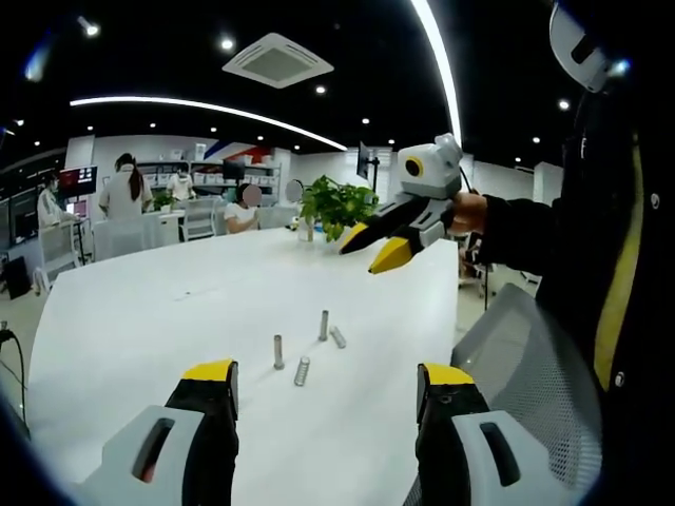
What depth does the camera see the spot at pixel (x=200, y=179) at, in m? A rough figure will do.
4.61

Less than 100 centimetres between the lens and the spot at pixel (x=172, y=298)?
Yes.

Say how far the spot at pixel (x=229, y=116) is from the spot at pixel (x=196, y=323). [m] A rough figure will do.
5.57

